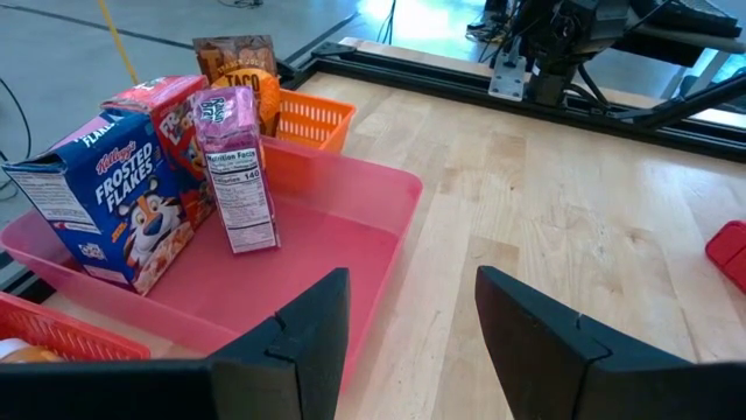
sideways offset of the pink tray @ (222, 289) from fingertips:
13.5 cm to the left
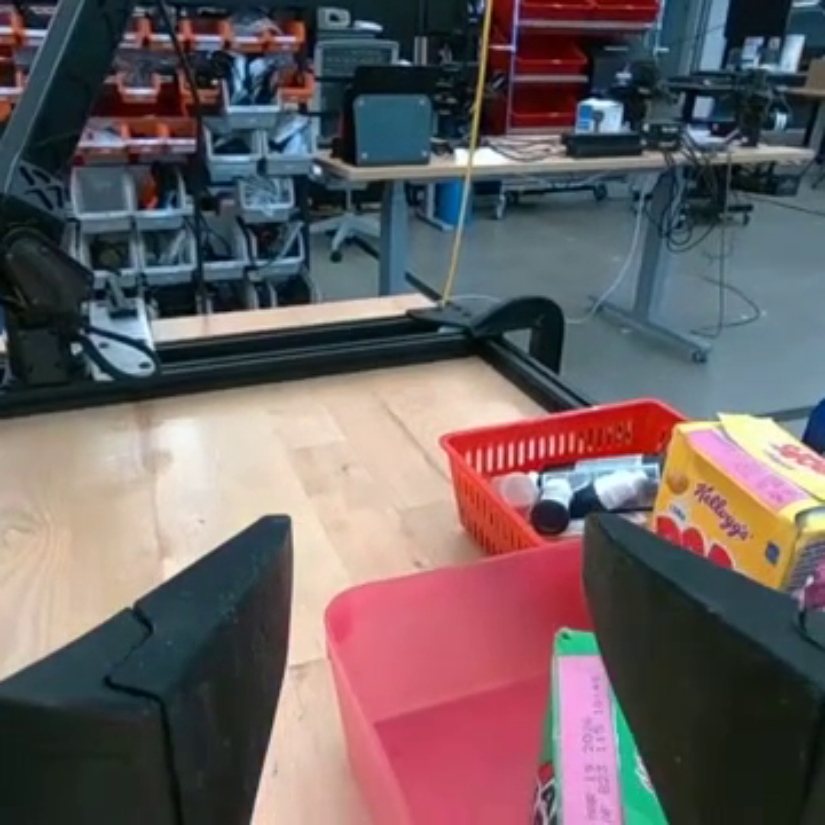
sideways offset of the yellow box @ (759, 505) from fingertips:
12.1 cm to the right
